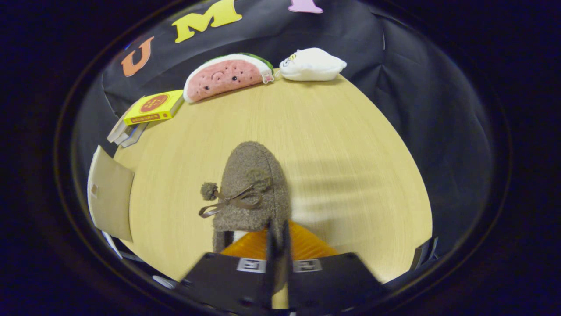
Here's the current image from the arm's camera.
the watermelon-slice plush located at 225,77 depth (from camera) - 0.311 m
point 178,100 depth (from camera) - 0.362 m
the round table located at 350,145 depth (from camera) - 0.221 m
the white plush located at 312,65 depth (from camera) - 0.288 m
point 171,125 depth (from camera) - 0.322 m
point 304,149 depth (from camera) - 0.224 m
